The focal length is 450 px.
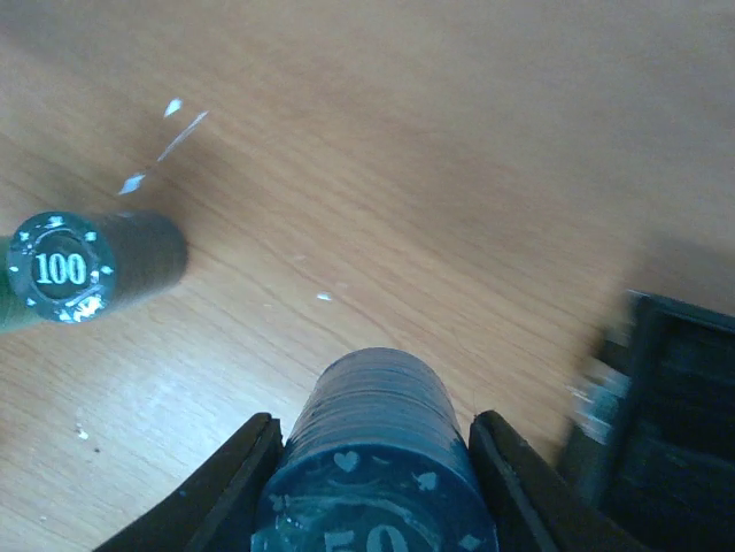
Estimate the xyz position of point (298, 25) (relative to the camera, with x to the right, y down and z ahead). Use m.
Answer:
(-0.030, -0.106, 0.189)

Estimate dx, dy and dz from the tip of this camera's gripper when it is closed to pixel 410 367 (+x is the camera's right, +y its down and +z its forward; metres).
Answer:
(0.009, -0.012, 0.012)

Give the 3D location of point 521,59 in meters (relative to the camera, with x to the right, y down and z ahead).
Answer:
(0.064, -0.089, 0.184)

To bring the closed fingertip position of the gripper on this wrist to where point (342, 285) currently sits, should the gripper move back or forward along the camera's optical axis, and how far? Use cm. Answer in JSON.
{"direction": "forward", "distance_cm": 10.3}

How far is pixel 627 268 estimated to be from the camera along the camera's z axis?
0.190 metres

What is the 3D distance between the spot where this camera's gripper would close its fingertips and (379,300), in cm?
10.5

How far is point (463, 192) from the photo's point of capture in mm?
191

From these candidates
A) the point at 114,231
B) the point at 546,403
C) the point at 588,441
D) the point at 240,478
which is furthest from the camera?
the point at 546,403

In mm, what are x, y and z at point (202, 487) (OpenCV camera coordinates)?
(-23, 29, 61)

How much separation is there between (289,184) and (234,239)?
0.114 feet

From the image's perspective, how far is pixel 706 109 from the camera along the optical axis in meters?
0.182

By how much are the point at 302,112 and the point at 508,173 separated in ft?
0.299

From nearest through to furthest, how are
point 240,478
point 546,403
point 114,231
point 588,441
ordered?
point 240,478, point 114,231, point 588,441, point 546,403

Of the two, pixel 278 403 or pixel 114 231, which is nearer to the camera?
pixel 114 231

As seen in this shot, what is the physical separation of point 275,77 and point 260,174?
4.1 centimetres

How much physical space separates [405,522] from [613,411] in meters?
0.128

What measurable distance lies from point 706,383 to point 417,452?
0.152 meters

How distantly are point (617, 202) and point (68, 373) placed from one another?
10.22 inches

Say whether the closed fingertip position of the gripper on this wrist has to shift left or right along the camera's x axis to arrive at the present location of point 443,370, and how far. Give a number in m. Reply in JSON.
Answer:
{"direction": "right", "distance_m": 0.032}

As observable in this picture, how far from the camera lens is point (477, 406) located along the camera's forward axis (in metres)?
0.200

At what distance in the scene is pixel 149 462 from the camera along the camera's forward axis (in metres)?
0.213

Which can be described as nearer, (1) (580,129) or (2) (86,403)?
(1) (580,129)

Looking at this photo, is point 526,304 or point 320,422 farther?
point 526,304

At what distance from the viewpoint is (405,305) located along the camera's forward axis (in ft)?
0.648

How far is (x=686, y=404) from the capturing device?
0.165 metres

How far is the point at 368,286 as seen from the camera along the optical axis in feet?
0.649

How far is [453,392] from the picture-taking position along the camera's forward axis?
20.0cm
